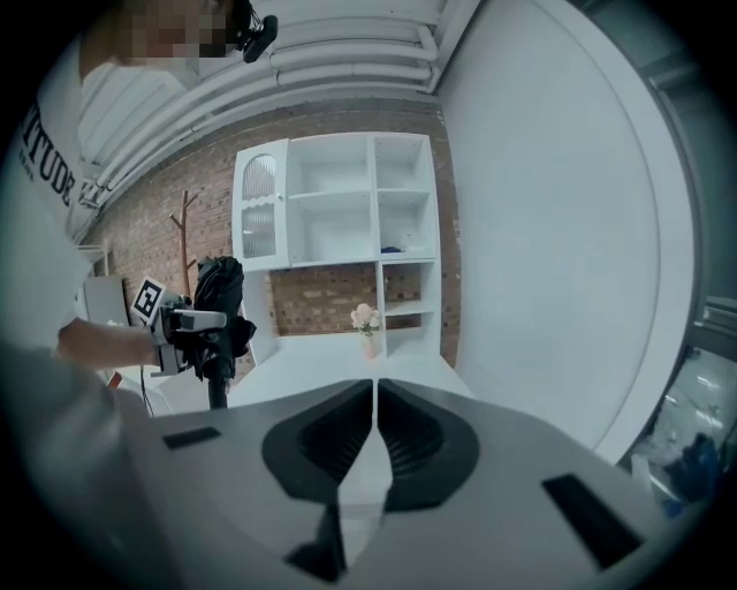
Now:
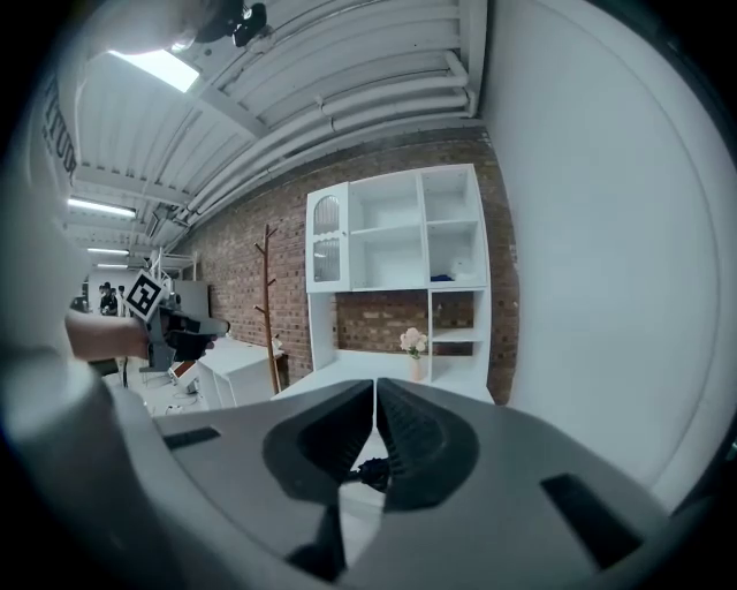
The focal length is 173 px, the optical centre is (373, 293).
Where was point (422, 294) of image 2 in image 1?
[368, 267]
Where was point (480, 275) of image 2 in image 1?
[430, 247]
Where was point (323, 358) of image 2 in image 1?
[263, 349]
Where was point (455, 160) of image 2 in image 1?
[406, 132]
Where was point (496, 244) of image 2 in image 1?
[441, 219]
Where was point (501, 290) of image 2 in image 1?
[446, 263]
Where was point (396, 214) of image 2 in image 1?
[340, 181]
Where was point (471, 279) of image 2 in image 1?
[421, 251]
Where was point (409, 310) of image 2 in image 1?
[355, 285]
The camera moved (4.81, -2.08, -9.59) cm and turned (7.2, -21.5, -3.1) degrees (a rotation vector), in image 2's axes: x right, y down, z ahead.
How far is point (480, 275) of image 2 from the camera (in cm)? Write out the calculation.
Match in image 1: (430, 247)
Lens distortion: too large to triangulate
Depth: about 75.8 cm
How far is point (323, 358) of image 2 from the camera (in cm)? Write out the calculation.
Match in image 1: (263, 349)
Lens distortion: too large to triangulate
Depth: about 111.1 cm
